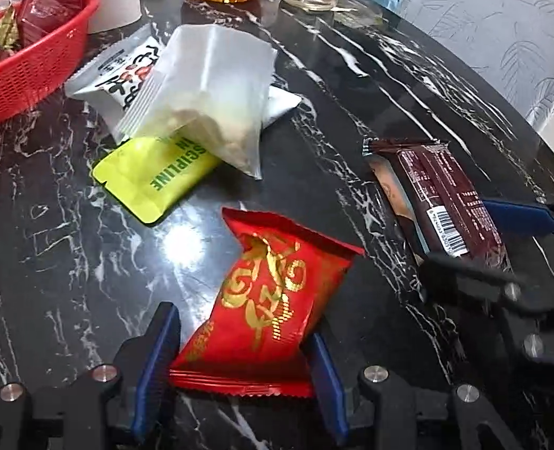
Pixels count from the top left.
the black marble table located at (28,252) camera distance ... 12.4 cm
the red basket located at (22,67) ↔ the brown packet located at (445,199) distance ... 25.8 cm
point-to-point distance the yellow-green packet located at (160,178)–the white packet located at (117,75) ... 7.2 cm
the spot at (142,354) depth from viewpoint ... 8.1 cm
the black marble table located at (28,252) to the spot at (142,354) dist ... 9.7 cm
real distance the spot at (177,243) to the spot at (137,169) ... 4.7 cm
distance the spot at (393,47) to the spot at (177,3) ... 25.2 cm
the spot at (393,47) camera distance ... 30.1 cm
